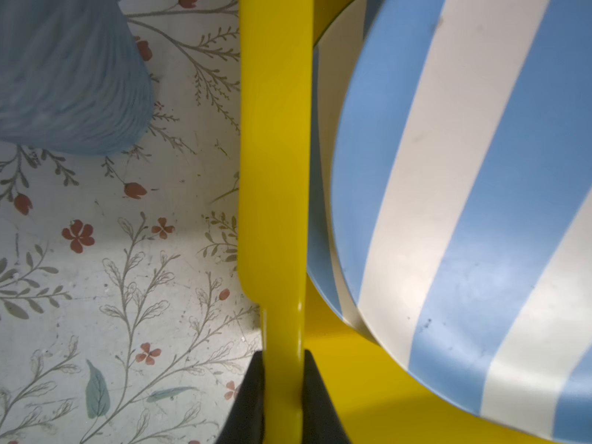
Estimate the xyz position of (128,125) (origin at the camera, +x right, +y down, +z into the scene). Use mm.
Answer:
(-82, -44, 117)

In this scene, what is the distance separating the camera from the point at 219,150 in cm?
15.7

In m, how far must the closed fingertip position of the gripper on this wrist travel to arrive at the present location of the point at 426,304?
0.058

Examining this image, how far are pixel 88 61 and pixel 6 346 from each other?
0.539 ft

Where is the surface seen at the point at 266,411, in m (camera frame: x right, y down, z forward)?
(-0.009, 0.053, 0.075)

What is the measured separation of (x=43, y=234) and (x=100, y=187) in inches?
1.52

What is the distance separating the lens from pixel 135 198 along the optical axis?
5.70 inches

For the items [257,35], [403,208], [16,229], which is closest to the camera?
[257,35]

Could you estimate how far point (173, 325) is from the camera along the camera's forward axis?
6.17 inches

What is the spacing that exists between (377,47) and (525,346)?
11.0 cm

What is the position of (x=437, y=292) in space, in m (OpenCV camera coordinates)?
(0.050, 0.023, 0.093)

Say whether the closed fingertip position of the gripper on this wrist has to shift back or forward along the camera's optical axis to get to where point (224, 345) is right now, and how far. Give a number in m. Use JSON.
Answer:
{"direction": "forward", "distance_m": 0.073}

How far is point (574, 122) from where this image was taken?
2.93 inches

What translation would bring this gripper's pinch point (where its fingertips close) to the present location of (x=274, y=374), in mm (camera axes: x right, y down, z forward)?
(0, -8, -19)

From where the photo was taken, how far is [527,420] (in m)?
0.104

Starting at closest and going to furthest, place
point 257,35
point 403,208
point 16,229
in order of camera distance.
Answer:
point 257,35
point 403,208
point 16,229

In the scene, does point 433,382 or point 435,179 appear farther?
point 433,382

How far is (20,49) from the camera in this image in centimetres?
5.0

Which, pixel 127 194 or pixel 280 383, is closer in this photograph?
pixel 280 383

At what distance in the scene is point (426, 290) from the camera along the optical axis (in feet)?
0.304

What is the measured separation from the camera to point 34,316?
0.135 meters

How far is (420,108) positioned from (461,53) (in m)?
0.015

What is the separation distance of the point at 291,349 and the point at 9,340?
17.4 centimetres

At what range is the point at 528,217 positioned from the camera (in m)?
0.084

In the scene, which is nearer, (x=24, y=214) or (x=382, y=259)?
(x=382, y=259)

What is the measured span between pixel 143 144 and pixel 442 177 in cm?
15.4

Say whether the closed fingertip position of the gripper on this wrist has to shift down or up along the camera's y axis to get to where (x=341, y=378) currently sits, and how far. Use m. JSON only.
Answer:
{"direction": "down", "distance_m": 0.022}
